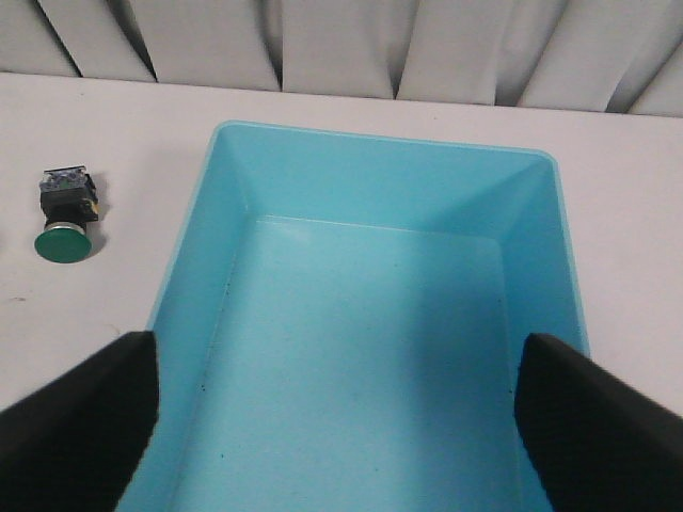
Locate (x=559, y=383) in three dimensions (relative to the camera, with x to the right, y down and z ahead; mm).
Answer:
(41, 26, 98)

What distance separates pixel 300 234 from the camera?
441 millimetres

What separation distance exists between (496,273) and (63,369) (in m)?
0.334

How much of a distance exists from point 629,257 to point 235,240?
328 mm

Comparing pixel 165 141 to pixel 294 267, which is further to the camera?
pixel 165 141

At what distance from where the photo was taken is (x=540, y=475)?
4.19 inches

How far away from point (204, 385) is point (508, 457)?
0.209 meters

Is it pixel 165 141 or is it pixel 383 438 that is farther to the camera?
pixel 165 141

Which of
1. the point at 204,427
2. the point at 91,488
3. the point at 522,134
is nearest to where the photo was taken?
the point at 91,488

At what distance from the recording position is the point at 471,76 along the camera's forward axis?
0.506 m

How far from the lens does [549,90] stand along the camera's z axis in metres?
0.519

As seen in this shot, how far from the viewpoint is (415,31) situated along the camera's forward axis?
465mm

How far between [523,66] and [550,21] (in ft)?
0.166

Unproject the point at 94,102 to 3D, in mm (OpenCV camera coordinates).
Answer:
(-243, -140, 529)

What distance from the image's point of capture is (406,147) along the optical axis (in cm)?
36.9

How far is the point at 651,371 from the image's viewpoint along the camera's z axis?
39.0 centimetres

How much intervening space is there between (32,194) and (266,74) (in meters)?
0.240

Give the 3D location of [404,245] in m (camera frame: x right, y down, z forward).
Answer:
(0.056, 0.002, 0.438)

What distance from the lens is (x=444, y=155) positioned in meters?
0.370

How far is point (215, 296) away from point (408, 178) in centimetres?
16.8

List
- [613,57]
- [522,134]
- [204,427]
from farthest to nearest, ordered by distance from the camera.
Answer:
[522,134] > [613,57] > [204,427]

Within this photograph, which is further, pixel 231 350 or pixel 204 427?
pixel 231 350

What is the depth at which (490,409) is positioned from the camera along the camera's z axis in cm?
36.4
